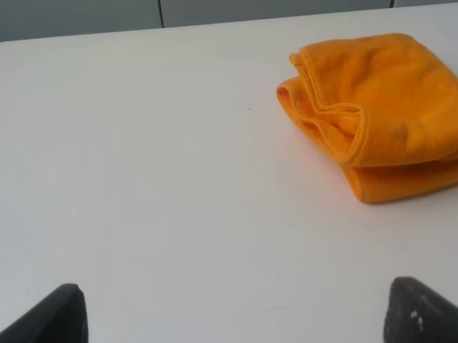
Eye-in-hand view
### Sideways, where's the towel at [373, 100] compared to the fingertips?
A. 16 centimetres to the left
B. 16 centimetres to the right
B

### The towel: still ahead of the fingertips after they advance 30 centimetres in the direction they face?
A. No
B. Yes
B

